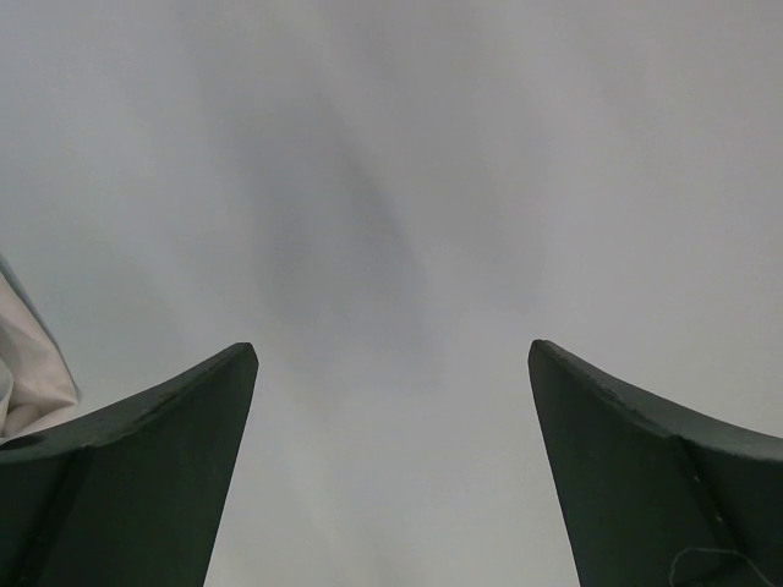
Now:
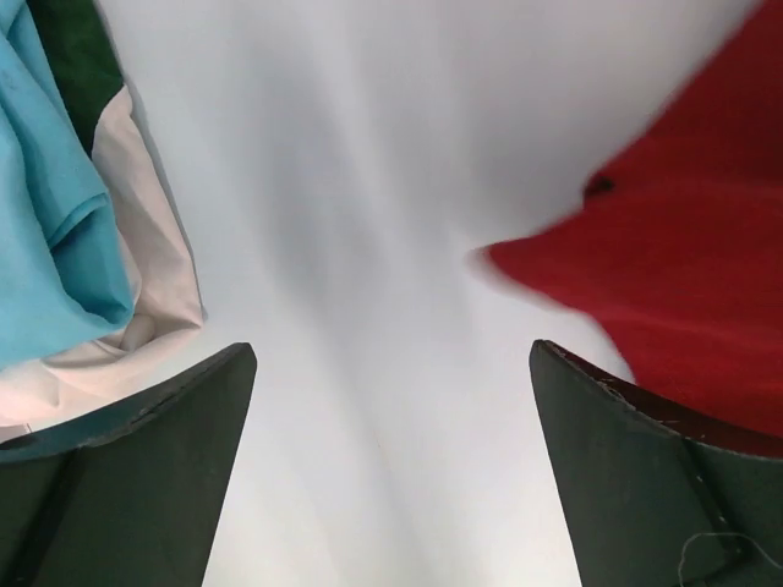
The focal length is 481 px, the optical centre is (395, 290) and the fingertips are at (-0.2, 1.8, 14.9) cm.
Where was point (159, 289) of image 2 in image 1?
[32, 379]
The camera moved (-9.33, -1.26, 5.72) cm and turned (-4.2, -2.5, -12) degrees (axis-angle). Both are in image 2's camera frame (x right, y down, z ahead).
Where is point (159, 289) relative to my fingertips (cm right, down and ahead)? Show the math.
Match in image 1: (32, 379)
Lens distortion: small
Corrected for the turn = (32, 379) rotated by (4.2, 2.5, 12) degrees = (59, 269)
Shift in x = 59 - 159 = -100 px
Pixels from centre = 59 - 395 = -336 px
Depth = (focal length * move right - pixels from centre * move ahead) / shift = (481 * (-9.33) - (-336) * 5.72) / (-100) = (-4487.73 - (-1921.92)) / (-100) = -2565.81 / (-100) = 25.7 cm
Right of the camera = (x - centre x) * depth / focal length = (159 - 395) * 25.7 / 481 = -12.6 cm
Down from the camera = (y - centre y) * depth / focal length = (289 - 290) * 25.7 / 481 = -0.1 cm
From the fingertips = (right, down, depth) - fingertips = (-12.6, -0.1, 25.7) - (-0.2, 1.8, 14.9) = (-12.4, -1.9, 10.8) cm
Would closing now pinch that exact spot? no
